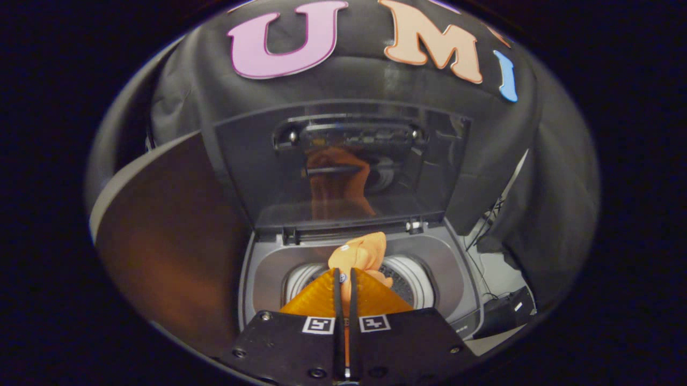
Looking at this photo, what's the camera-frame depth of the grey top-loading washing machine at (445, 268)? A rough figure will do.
25 centimeters
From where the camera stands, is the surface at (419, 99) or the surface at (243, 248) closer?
the surface at (243, 248)
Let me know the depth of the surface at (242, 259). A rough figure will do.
25 centimeters
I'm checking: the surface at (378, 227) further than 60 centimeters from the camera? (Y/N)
N
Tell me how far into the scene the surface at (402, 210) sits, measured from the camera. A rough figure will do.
30 centimeters
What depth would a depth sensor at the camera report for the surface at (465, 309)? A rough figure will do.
17 centimeters
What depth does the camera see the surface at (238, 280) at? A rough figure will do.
21 centimeters
